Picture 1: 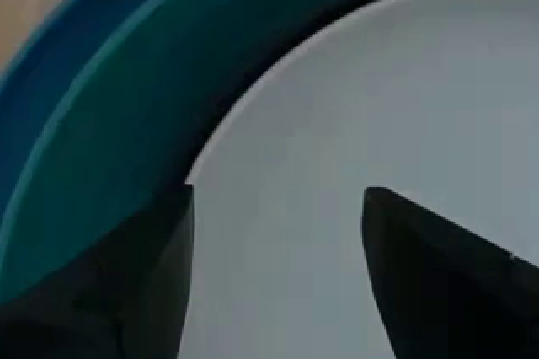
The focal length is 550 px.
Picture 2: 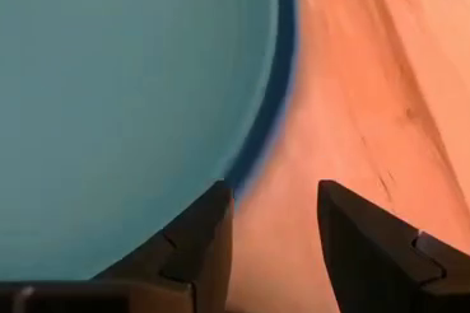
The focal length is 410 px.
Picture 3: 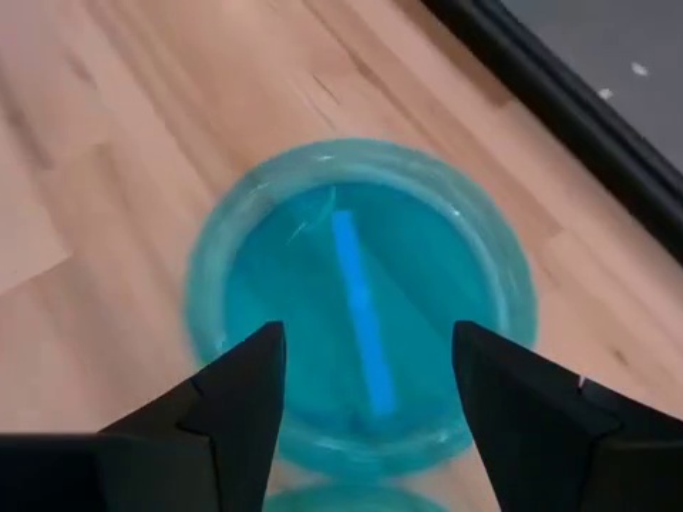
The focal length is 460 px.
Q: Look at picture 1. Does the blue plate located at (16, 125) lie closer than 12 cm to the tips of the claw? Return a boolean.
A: True
